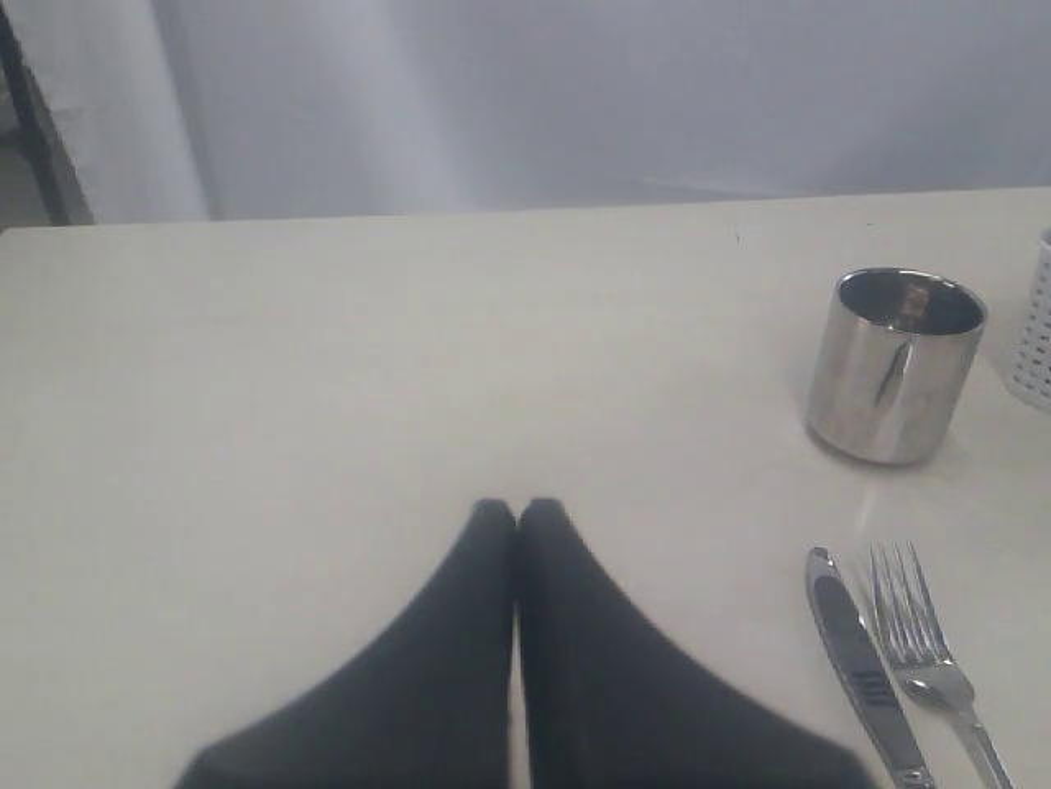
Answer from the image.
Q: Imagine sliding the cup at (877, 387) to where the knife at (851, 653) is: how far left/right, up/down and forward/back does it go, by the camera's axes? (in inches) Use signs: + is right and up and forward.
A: -1.6, -3.9, -2.7
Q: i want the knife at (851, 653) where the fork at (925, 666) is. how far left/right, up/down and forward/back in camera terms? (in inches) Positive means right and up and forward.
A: 1.0, -0.1, -0.2
